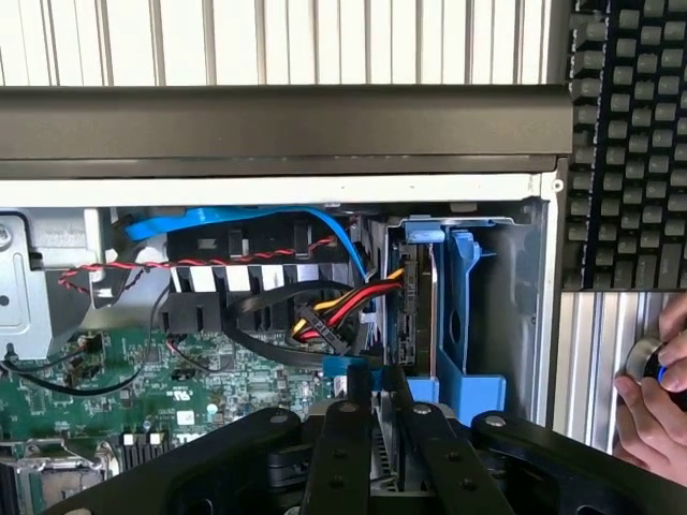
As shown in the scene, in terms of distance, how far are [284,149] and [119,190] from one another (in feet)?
0.226

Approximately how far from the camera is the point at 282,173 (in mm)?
171

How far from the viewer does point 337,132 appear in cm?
16.7

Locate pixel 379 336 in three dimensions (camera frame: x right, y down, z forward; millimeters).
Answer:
(21, 43, 243)

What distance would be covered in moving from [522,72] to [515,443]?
33.1 centimetres

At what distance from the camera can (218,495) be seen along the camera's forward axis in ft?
0.277

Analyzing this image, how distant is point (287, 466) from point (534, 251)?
0.499 feet

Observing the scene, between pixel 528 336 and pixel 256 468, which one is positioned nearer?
pixel 256 468

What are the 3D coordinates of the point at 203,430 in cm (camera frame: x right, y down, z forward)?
(-11.5, 13.9, 34.6)

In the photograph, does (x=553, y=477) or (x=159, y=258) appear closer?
(x=553, y=477)

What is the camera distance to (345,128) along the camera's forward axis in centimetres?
16.7

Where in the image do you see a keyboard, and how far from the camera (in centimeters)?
[628, 141], 31.4 centimeters

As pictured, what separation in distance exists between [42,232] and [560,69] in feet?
1.232

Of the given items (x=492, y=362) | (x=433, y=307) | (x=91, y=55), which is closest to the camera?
(x=433, y=307)

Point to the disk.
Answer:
(414, 311)

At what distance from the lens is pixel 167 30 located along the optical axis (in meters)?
0.324

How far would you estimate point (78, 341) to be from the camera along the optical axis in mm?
328

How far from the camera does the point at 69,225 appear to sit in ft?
0.780

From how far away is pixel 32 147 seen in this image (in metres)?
0.164
